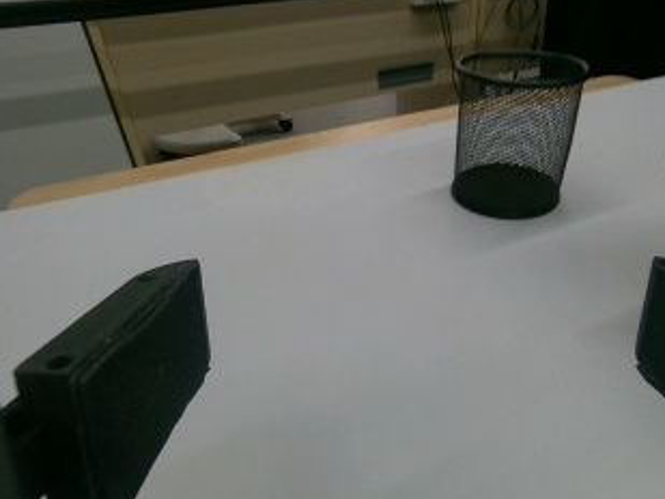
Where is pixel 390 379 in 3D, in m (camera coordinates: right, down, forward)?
(0.028, 0.062, 0.221)

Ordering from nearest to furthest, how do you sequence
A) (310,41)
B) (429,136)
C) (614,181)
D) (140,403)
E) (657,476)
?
(140,403) < (657,476) < (614,181) < (429,136) < (310,41)

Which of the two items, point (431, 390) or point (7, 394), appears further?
point (7, 394)

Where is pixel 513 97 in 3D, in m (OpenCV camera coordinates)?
(0.113, -0.095, 0.282)

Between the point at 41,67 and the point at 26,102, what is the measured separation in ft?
0.322

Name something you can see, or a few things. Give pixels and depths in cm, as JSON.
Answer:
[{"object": "cup", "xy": [511, 130], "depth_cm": 29.4}]

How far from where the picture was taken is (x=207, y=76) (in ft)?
4.550

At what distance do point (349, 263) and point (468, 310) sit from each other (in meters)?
0.083

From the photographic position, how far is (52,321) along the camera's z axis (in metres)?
0.280

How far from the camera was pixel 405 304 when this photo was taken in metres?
0.264

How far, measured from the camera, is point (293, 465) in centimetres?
19.0

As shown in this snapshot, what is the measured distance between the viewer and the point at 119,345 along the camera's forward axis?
2.68 inches

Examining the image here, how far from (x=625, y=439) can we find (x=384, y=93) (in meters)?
1.549

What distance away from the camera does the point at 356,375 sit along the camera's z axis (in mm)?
225

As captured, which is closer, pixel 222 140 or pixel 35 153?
pixel 35 153

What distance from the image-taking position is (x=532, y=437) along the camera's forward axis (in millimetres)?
188

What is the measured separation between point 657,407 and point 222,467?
0.187 meters

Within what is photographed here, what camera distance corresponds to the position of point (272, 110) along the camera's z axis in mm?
1510
